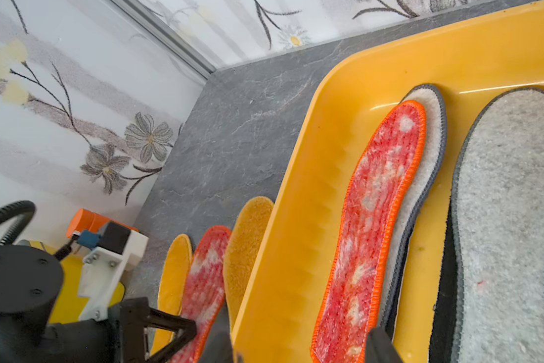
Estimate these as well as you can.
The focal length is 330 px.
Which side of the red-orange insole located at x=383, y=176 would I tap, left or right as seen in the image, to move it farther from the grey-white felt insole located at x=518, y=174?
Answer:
Right.
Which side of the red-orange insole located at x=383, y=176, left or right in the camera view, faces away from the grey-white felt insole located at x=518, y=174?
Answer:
Left.
